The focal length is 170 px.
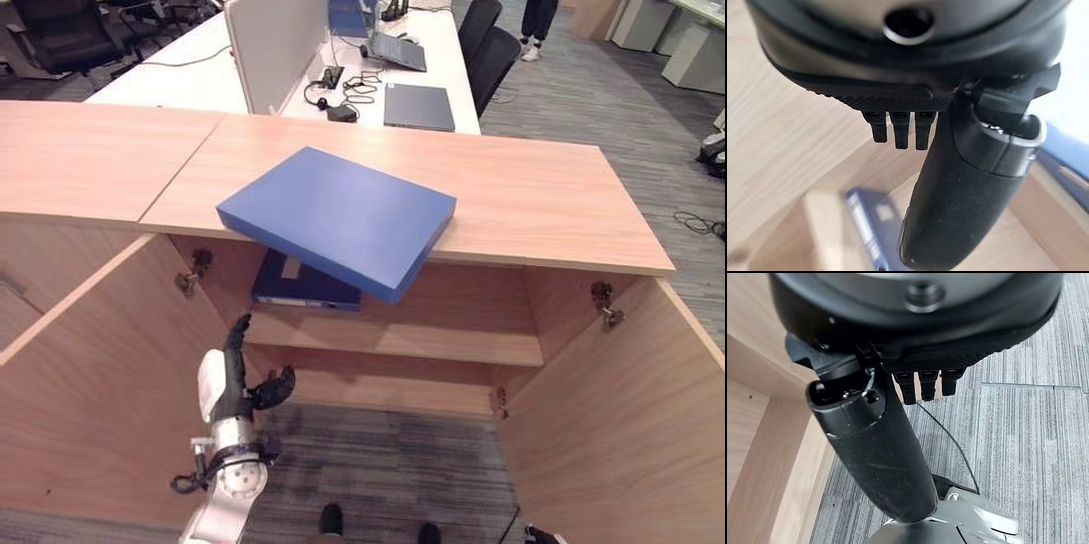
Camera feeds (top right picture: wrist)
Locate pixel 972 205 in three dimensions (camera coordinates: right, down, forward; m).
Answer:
(0.022, 0.025, 0.066)

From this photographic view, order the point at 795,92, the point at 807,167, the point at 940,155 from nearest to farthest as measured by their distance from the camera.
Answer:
the point at 940,155 → the point at 795,92 → the point at 807,167

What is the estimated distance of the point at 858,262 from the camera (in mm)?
352

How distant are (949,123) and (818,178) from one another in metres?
0.399

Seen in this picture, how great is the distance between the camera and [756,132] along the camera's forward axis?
277mm

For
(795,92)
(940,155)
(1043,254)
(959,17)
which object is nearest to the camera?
(959,17)

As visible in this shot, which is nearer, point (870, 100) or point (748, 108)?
point (870, 100)

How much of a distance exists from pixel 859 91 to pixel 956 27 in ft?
0.121

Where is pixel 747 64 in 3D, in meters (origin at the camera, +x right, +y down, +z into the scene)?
(-0.221, -0.102, 0.222)

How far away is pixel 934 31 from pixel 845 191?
460 mm

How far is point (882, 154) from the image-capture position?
0.421 metres

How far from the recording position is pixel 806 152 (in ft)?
1.089

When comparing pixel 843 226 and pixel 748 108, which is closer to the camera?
pixel 748 108

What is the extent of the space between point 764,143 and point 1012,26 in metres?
0.378

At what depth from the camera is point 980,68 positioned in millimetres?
49

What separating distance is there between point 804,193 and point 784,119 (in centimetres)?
18.2

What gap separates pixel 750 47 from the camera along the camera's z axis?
213mm

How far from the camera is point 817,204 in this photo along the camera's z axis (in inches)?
13.91

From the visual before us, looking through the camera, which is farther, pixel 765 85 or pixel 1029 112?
pixel 765 85

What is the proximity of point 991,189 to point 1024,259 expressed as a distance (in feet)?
1.862

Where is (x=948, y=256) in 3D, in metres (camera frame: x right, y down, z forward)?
(0.016, 0.055, 0.082)

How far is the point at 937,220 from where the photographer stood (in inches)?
2.92

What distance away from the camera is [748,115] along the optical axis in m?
0.258
